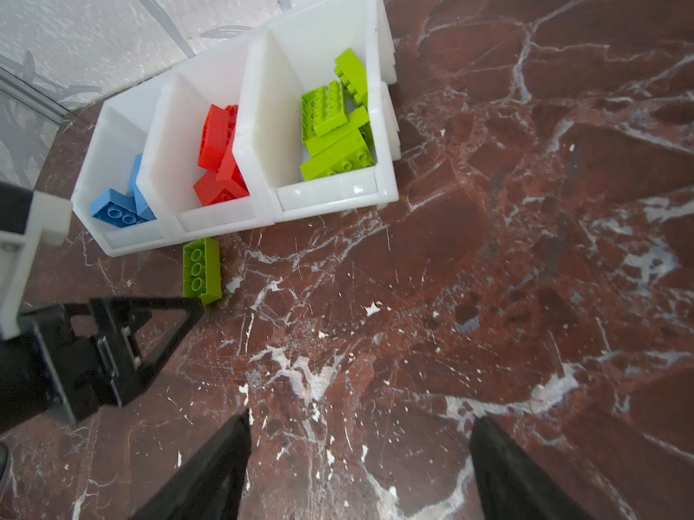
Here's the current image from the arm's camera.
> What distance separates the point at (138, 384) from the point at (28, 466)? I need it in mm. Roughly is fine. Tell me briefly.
approx 325 millimetres
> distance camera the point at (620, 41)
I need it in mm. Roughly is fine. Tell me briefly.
About 231 millimetres from the camera.
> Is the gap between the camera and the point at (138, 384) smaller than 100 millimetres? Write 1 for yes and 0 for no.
0
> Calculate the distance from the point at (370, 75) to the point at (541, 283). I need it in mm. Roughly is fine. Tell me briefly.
The distance is about 188 millimetres.
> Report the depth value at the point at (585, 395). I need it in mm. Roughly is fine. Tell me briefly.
Around 175 millimetres.
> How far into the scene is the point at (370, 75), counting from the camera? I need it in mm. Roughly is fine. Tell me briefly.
Roughly 218 millimetres from the viewpoint.
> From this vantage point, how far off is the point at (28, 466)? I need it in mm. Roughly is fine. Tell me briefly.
It's about 355 millimetres away.
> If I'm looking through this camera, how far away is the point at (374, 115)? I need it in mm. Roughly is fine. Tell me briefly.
It's about 210 millimetres away.
